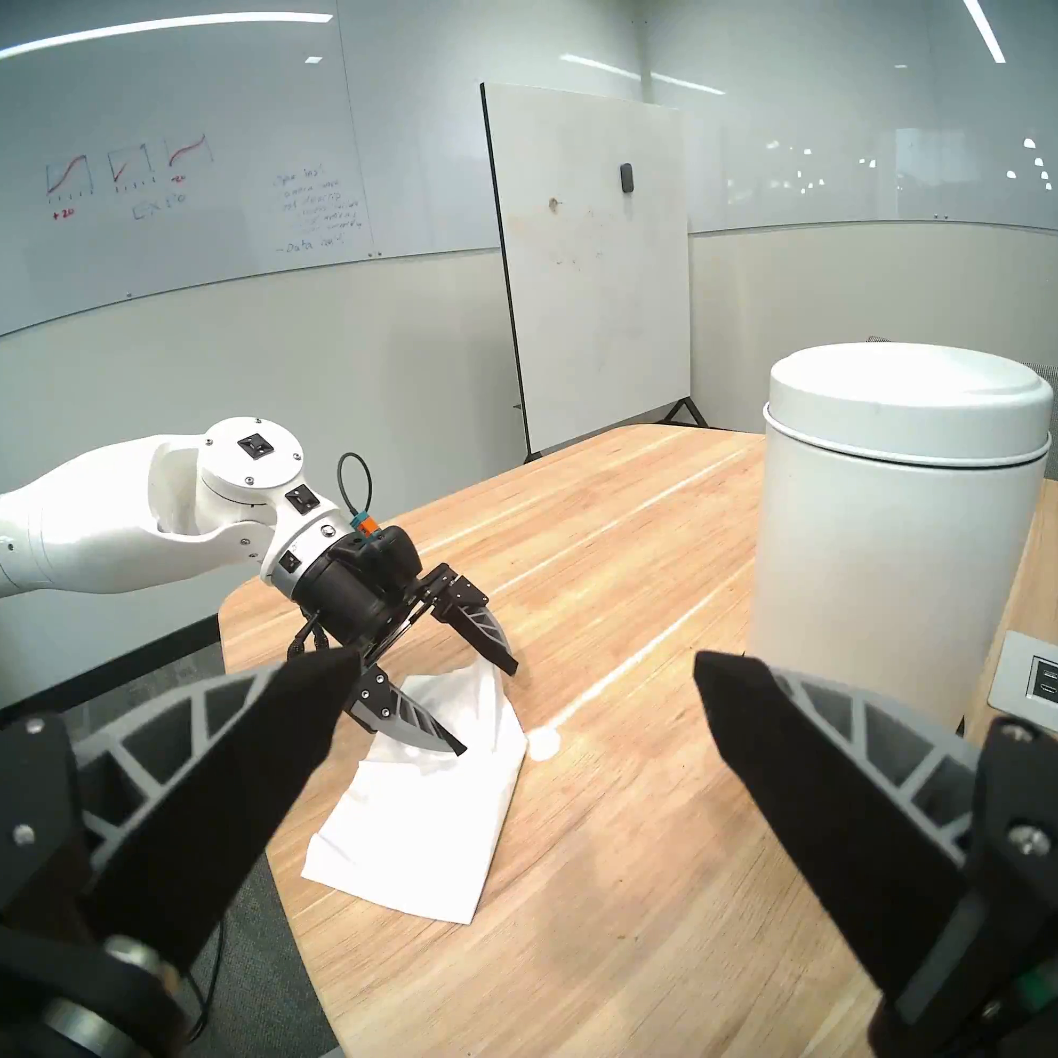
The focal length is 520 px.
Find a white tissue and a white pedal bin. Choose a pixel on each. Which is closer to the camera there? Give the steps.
White tissue: pixel (419, 835), depth ≈ 33.6 cm
White pedal bin: pixel (884, 517), depth ≈ 25.4 cm
Comparison: 25.4 < 33.6
Closer: white pedal bin
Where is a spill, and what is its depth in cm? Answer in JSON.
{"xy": [541, 742], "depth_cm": 40.1}
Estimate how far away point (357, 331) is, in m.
1.937
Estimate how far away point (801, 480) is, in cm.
28.8
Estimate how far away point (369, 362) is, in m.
2.005
